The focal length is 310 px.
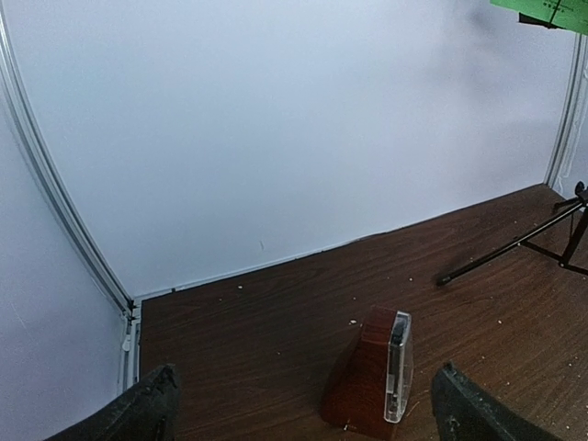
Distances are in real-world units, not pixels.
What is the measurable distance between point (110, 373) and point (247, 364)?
9.66 inches

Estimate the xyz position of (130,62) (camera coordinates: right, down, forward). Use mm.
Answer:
(-236, -231, 337)

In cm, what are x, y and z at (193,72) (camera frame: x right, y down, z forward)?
(-15.3, -22.0, 37.6)

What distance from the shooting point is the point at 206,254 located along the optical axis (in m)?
0.555

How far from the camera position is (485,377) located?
361 mm

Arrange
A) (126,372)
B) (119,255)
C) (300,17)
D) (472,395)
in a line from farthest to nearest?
(119,255), (126,372), (300,17), (472,395)

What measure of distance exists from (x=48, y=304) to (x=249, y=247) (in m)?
0.365

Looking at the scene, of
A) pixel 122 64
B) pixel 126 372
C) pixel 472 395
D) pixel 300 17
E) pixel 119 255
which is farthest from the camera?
pixel 119 255

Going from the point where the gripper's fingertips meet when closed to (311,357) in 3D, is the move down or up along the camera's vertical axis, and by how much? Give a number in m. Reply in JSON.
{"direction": "down", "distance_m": 0.137}

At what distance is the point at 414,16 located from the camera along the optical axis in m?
0.403

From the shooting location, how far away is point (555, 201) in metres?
0.658

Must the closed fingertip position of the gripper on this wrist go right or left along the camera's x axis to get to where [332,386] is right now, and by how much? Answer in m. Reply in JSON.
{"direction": "right", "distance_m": 0.031}

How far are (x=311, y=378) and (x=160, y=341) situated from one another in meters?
0.266

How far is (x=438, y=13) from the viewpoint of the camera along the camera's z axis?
0.408m

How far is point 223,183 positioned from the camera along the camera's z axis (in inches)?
19.16

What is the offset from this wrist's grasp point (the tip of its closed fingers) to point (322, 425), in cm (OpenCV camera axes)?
(2.4, 20.3, 25.3)

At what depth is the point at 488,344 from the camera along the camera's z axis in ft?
1.314

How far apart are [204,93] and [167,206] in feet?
0.637

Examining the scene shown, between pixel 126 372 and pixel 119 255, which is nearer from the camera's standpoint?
pixel 126 372

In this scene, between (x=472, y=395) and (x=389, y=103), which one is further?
(x=389, y=103)

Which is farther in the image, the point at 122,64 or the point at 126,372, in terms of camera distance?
the point at 126,372

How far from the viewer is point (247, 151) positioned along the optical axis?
1.536 ft

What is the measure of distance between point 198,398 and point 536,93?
3.081 feet

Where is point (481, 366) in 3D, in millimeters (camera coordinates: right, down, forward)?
(266, 202, 376)

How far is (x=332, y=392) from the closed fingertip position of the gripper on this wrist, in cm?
24.8

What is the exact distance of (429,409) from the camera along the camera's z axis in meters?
0.343

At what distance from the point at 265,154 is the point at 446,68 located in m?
0.368
